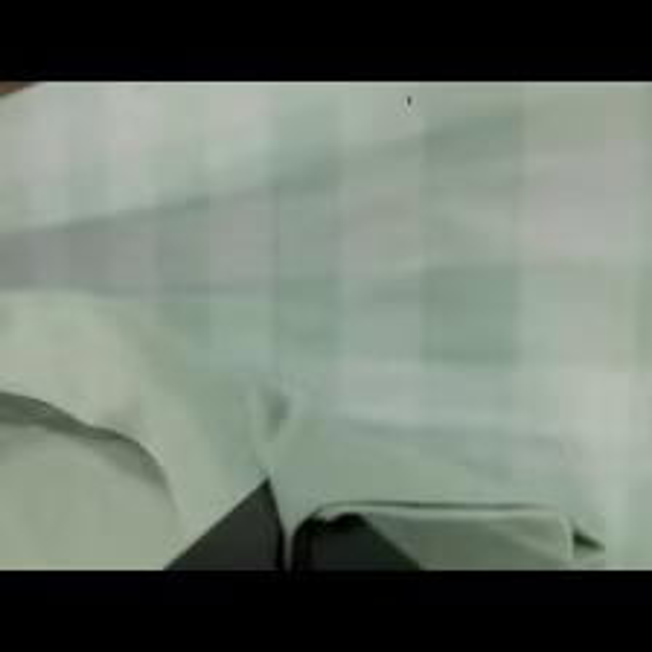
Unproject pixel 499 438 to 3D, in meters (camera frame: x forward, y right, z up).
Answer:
(0.261, 0.084, -0.030)

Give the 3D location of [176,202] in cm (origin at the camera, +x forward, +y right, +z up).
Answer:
(35.4, -5.7, 8.5)

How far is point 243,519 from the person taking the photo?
0.513 ft

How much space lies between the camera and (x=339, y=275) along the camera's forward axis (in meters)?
0.298

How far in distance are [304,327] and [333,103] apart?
0.328ft

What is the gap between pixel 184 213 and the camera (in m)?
0.352

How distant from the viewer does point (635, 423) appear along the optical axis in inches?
9.13

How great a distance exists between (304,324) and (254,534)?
173 mm

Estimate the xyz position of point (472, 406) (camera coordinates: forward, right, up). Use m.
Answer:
(0.266, 0.076, -0.017)

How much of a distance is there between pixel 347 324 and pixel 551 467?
102 millimetres

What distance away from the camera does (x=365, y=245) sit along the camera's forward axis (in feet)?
0.949

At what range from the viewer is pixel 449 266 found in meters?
0.267

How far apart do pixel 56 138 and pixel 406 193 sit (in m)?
0.245

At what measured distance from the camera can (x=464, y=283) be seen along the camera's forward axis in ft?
0.865

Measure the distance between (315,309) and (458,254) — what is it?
7.2 cm

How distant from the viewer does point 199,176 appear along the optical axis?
1.126ft

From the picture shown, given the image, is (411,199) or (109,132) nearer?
(411,199)

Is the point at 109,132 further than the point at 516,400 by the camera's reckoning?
Yes

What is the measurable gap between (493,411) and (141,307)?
207mm

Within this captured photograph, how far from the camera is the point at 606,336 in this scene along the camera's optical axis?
0.235m

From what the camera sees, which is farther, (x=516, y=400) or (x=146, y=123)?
(x=146, y=123)
